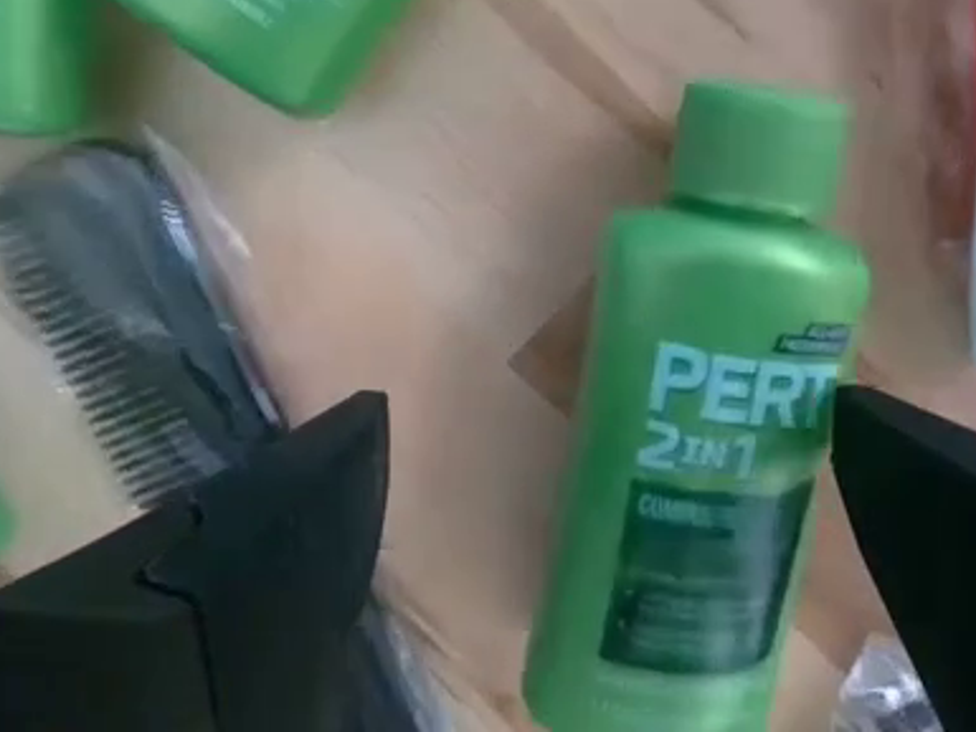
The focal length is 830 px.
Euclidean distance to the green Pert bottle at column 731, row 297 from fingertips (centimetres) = 2.1
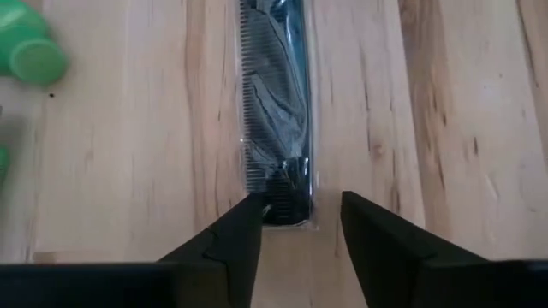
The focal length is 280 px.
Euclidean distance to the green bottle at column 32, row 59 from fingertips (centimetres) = 14.2
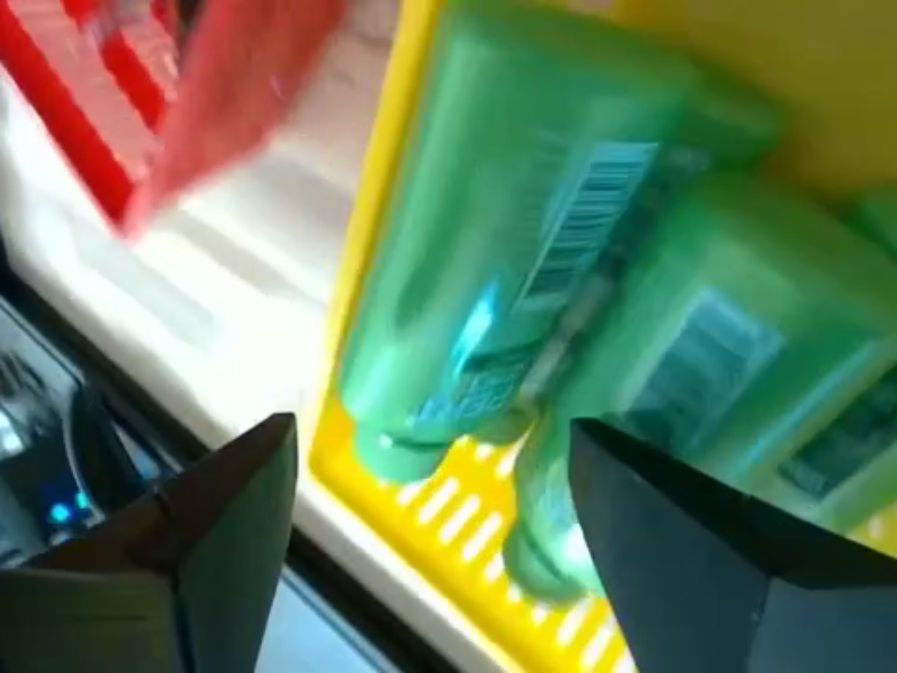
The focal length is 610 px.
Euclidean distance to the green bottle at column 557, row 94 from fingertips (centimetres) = 6.2
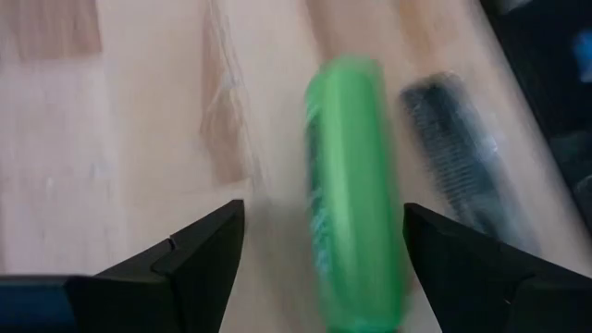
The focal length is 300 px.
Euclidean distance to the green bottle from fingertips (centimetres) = 3.1
